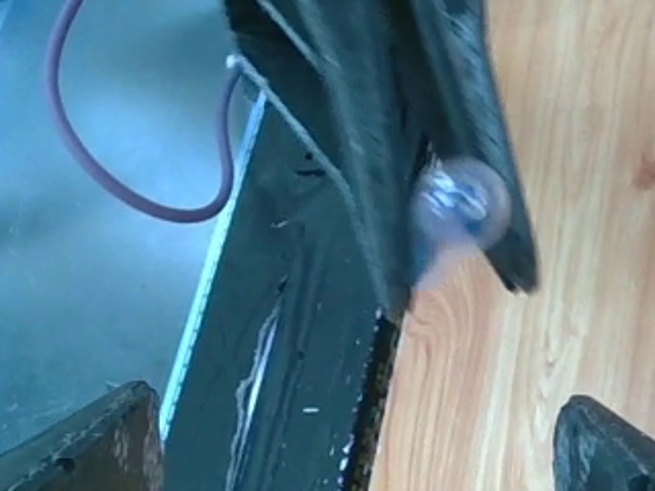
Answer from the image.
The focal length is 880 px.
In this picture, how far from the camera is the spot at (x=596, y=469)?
About 11.2 centimeters.
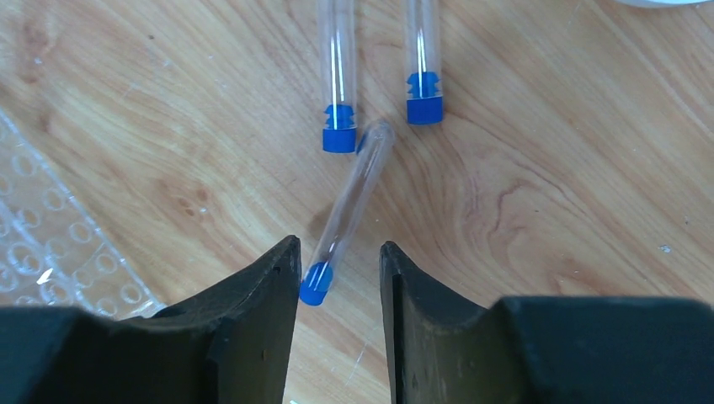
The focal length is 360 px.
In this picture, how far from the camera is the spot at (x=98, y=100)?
About 15.4 centimeters.
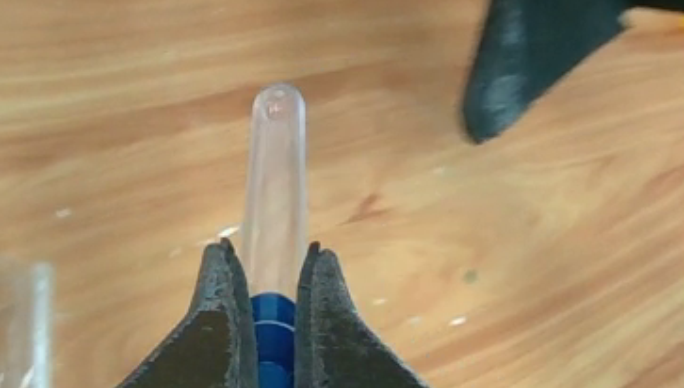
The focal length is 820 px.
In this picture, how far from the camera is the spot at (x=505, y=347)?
About 41.3 centimeters.
